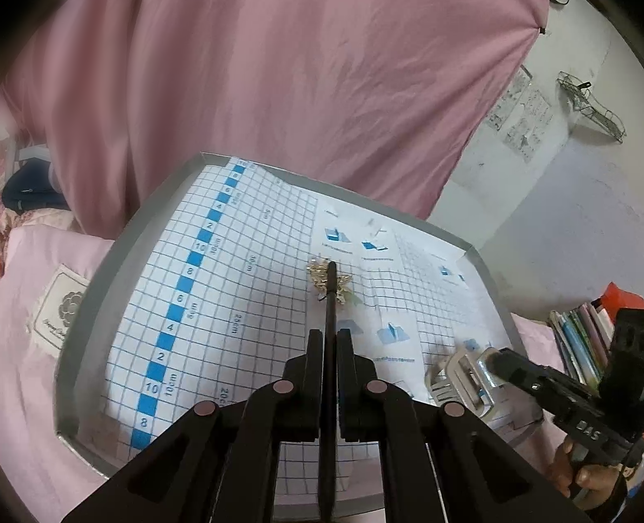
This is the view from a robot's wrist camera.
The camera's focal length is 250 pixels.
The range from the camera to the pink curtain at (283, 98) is fifty centimetres.
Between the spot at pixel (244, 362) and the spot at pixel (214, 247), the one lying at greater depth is the spot at pixel (214, 247).
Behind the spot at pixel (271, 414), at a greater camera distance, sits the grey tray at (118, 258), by five centimetres.
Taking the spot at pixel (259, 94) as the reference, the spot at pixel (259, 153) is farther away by twelve centimetres.
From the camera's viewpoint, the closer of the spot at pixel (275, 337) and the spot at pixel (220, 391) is the spot at pixel (220, 391).
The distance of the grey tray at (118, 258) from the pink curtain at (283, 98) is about fifty-five centimetres.
